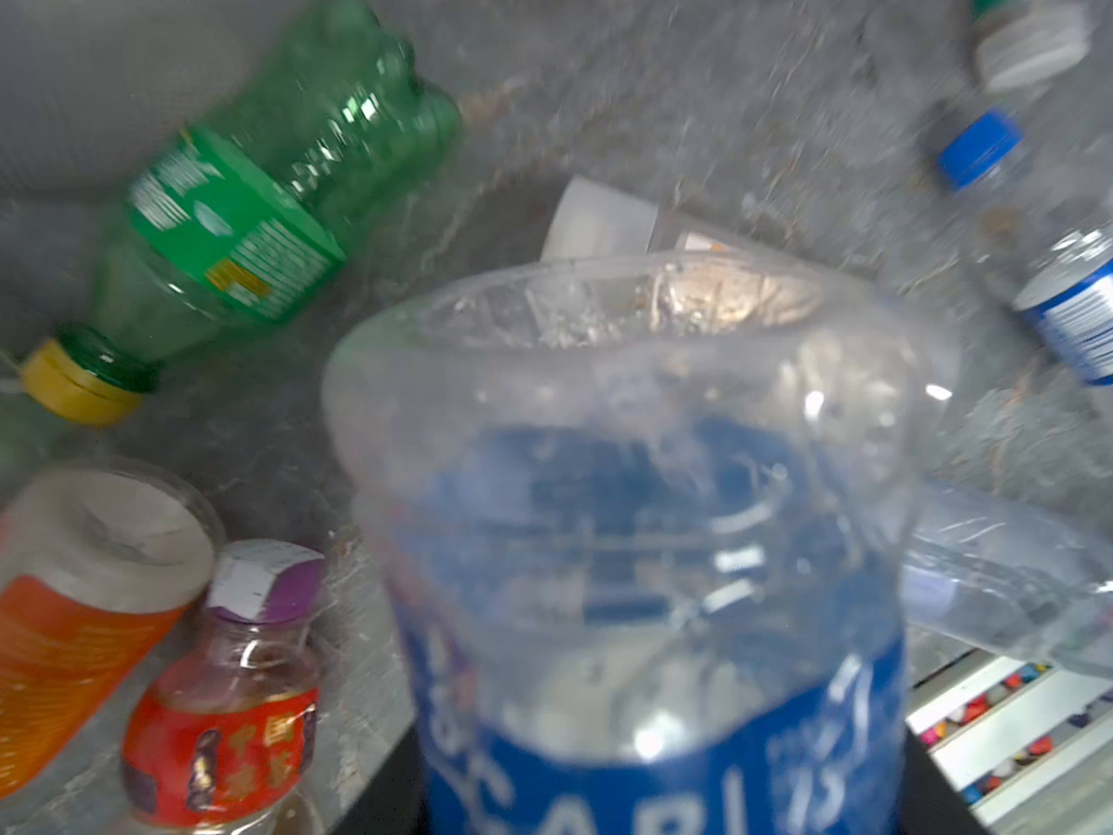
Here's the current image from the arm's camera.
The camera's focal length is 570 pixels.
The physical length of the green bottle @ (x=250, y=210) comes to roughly 6.3 inches.
